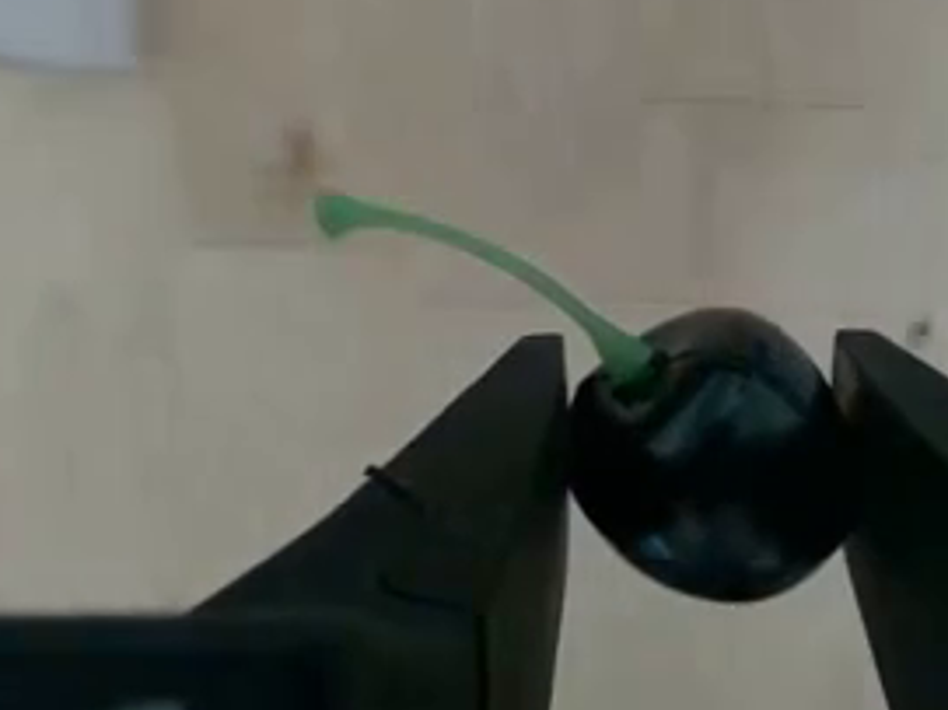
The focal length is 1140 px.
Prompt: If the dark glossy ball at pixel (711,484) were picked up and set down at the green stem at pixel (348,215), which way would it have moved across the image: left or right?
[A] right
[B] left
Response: B

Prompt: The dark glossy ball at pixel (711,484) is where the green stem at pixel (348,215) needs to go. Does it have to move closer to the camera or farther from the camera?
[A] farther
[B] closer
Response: B

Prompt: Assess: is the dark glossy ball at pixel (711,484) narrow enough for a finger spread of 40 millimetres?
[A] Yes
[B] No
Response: A

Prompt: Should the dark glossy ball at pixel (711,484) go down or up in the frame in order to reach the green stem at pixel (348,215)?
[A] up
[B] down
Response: A

